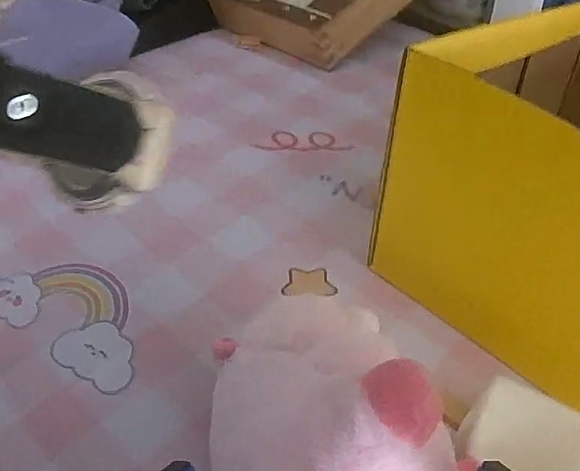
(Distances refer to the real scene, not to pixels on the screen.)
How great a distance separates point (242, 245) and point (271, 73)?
205 mm

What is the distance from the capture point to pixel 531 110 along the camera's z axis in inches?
7.03

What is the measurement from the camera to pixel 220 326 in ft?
0.836

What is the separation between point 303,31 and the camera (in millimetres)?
436

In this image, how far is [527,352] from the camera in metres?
0.227

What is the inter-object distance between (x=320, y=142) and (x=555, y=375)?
8.45 inches

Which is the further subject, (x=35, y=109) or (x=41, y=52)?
(x=41, y=52)

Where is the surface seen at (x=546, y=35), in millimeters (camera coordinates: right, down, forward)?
(137, -116, 283)

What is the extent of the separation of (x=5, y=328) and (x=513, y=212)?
0.230 meters

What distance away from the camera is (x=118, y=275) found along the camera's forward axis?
0.912 ft

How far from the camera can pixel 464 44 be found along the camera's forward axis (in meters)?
0.227

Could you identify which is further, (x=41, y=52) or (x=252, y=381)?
(x=41, y=52)

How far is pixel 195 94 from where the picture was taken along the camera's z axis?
0.422 meters

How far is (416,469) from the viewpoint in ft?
0.355

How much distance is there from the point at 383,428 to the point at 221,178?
0.250 metres

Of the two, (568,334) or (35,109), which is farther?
(568,334)

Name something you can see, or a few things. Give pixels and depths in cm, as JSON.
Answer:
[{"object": "pink plush toy", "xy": [336, 462], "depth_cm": 10.6}, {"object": "cream block", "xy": [537, 439], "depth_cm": 18.3}]

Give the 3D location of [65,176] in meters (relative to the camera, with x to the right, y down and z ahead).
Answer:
(-0.057, -0.017, 0.141)
